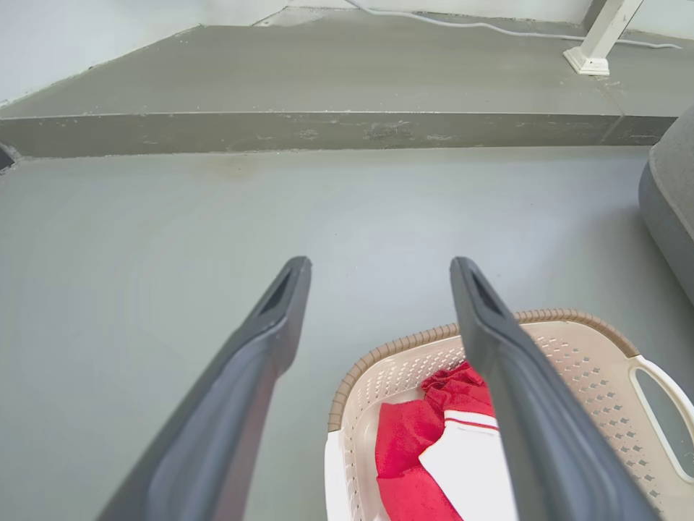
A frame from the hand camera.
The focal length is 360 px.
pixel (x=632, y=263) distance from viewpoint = 20.2 inches
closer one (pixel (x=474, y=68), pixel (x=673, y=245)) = pixel (x=673, y=245)
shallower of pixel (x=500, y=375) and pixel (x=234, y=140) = pixel (x=500, y=375)
